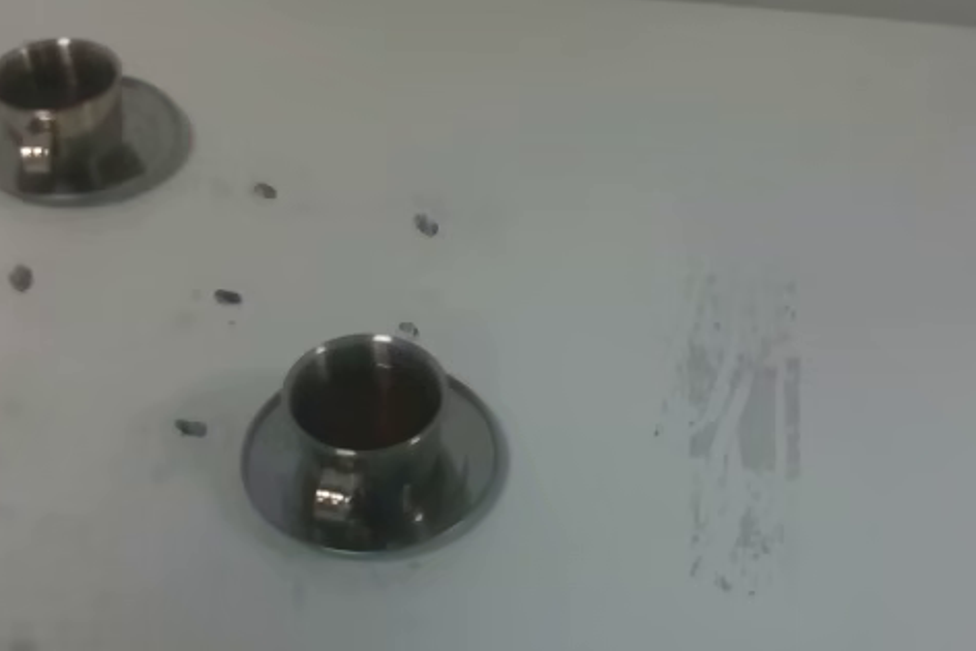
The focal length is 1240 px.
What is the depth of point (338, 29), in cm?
66.3
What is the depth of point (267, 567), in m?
0.437
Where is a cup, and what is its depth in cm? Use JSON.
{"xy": [52, 89], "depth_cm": 57.2}
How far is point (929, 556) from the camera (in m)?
0.452
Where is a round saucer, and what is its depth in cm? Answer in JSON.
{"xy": [158, 135], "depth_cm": 58.5}
